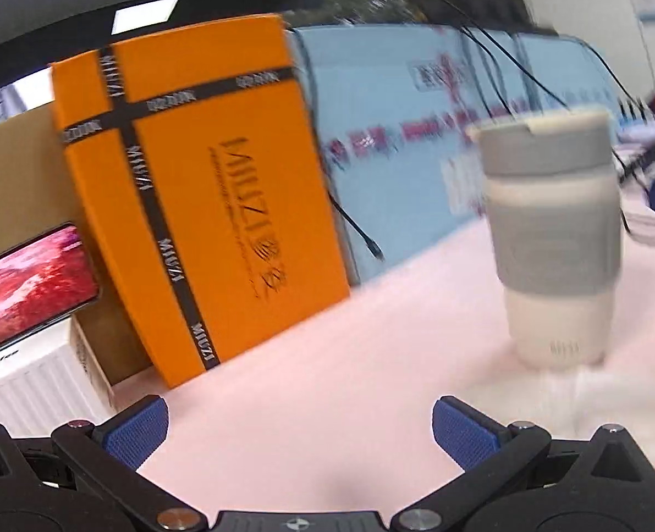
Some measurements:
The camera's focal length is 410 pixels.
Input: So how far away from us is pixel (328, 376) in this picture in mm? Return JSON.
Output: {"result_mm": 293}
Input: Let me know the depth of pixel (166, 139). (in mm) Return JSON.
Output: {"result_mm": 292}
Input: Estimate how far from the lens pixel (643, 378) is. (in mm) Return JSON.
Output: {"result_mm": 187}
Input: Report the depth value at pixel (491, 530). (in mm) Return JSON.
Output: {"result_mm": 52}
